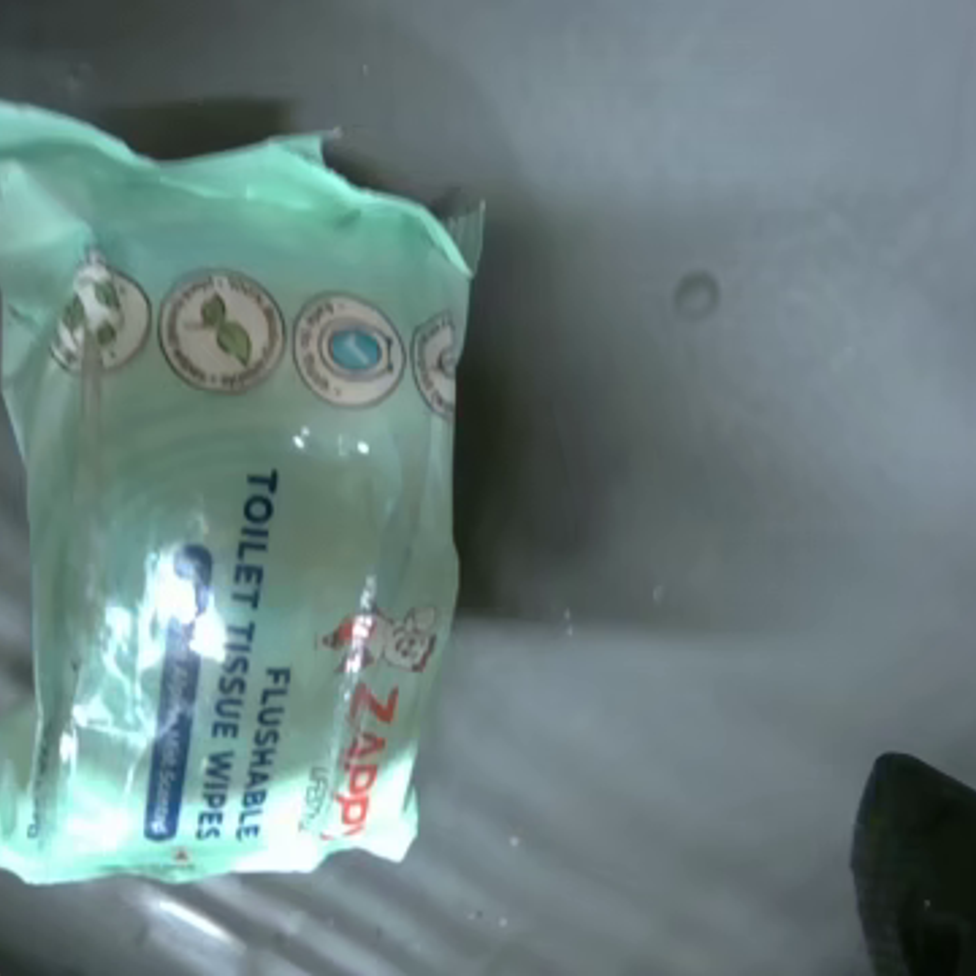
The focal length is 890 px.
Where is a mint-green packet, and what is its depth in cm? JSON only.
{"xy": [234, 294], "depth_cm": 10.3}
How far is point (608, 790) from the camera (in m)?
0.164
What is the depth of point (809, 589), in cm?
14.7
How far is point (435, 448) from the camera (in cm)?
11.4
